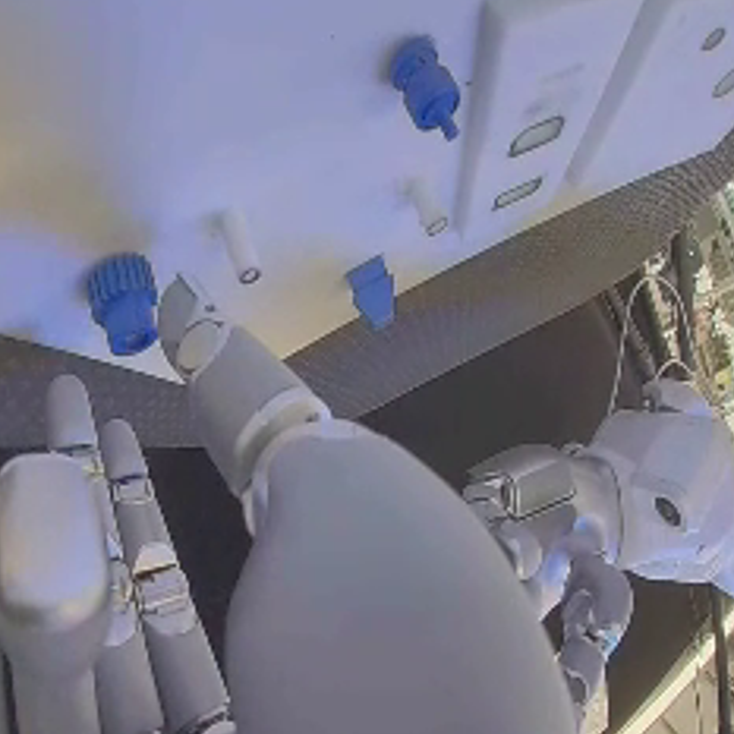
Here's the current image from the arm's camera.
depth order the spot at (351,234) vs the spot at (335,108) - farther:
The spot at (351,234)
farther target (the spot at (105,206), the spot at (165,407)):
The spot at (165,407)
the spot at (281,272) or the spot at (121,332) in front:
The spot at (121,332)
